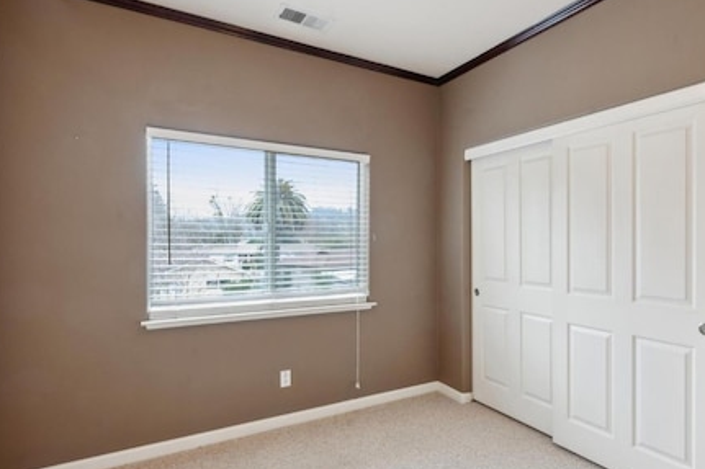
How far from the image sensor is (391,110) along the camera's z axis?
3666 mm

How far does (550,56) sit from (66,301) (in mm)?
3317

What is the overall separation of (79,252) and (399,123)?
2.45 metres

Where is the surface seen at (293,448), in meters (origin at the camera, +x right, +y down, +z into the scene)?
(-0.36, 1.40, 2.89)

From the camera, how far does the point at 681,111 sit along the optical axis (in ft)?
6.66

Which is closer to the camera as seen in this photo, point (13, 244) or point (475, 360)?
point (13, 244)

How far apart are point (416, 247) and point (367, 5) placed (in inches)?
75.6

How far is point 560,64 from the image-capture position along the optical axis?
2697 mm

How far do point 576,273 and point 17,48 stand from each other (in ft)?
11.4

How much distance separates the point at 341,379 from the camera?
3.43 meters

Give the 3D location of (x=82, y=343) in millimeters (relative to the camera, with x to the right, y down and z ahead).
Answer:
(-1537, 637, 2701)

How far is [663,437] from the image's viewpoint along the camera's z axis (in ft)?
6.90

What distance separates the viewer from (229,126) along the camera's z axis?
3.08m

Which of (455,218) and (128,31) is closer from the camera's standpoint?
(128,31)

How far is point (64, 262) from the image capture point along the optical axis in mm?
2665

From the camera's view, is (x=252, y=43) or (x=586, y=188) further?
(x=252, y=43)

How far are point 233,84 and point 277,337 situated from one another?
1797 mm

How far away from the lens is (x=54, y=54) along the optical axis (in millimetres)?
2657

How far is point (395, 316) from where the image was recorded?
3.67 metres

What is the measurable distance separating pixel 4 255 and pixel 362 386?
2.43 metres

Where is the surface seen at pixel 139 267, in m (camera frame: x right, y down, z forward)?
(-1.28, 0.20, 2.83)
